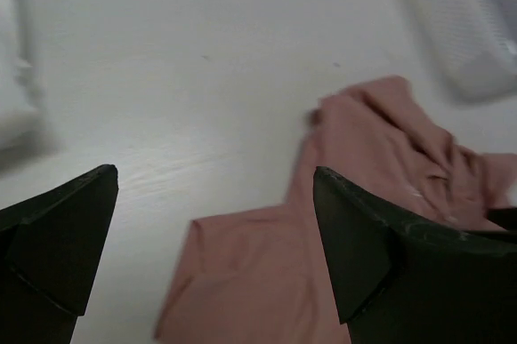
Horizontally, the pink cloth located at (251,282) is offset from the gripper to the right.
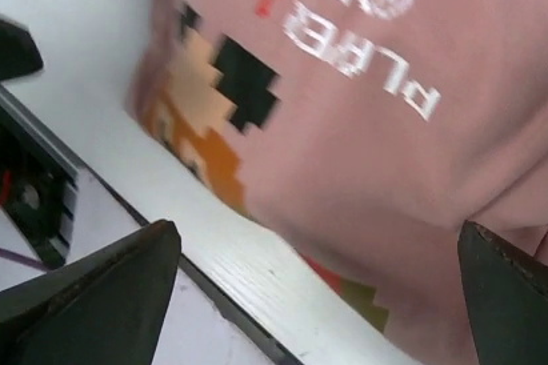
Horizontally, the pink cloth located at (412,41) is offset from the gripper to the right.
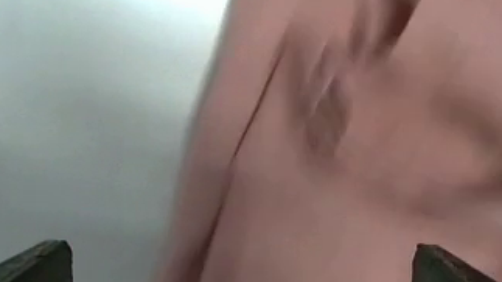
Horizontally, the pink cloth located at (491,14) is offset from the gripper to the right.
